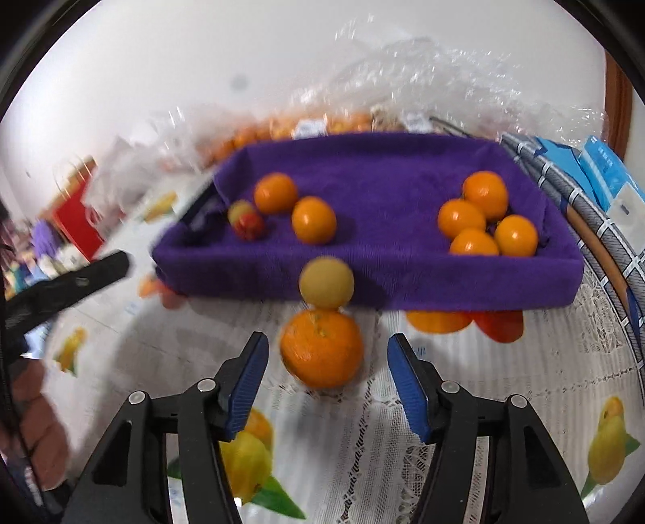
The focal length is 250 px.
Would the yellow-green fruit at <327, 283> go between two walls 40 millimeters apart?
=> yes
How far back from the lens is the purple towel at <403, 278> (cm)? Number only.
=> 12.7
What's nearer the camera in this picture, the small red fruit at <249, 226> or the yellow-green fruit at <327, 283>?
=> yellow-green fruit
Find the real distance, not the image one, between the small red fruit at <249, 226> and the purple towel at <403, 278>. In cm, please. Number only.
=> 12.8
